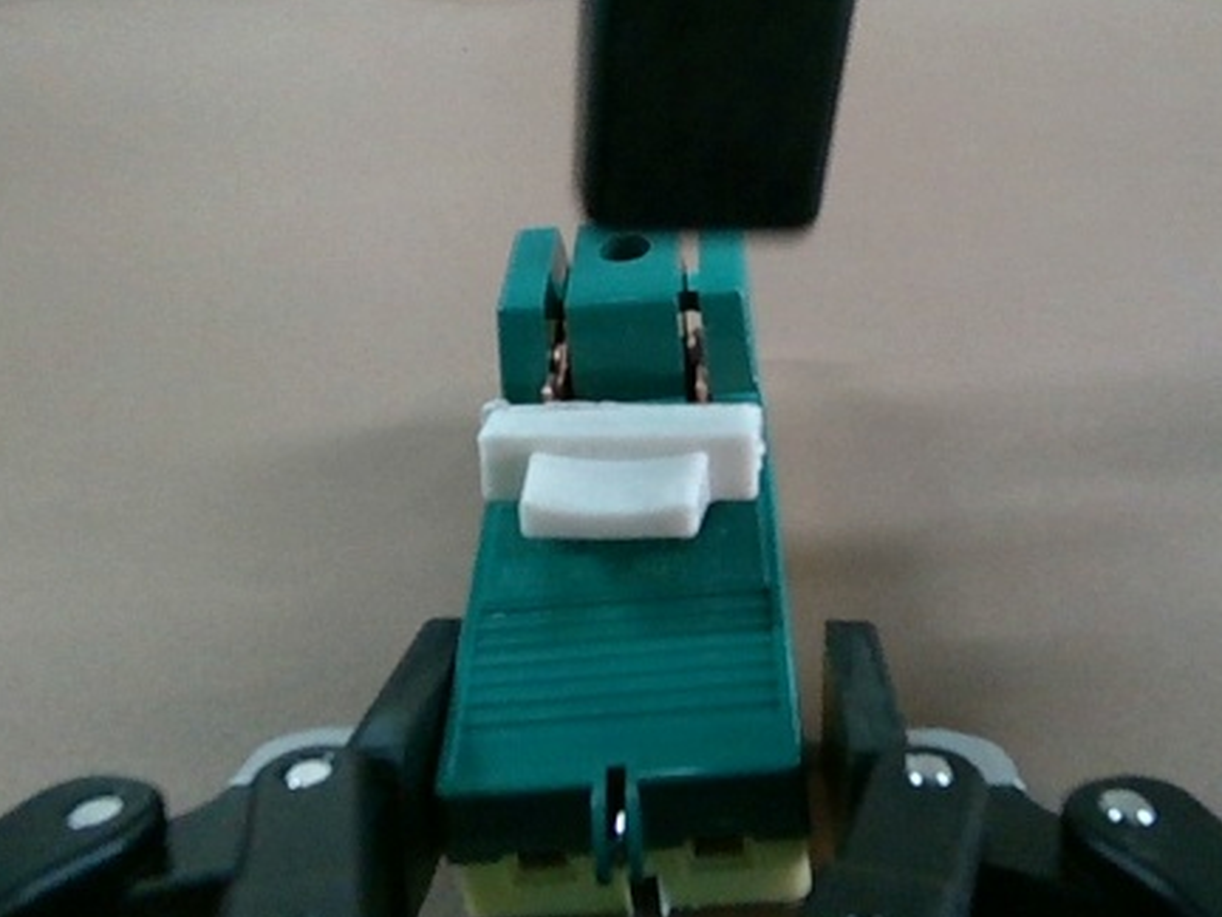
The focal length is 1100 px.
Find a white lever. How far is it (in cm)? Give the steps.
Location: (623, 476)
Endpoints: (482, 469), (759, 469)
Apparent size = 759 - 482 = 277 px
True size ≈ 3.8 cm
Depth = focal length * true size / apparent size = 1100 * 3.8 / 277 = 15.1 cm
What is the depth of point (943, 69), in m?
0.37
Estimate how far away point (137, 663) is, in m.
0.18
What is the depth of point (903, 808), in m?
0.11
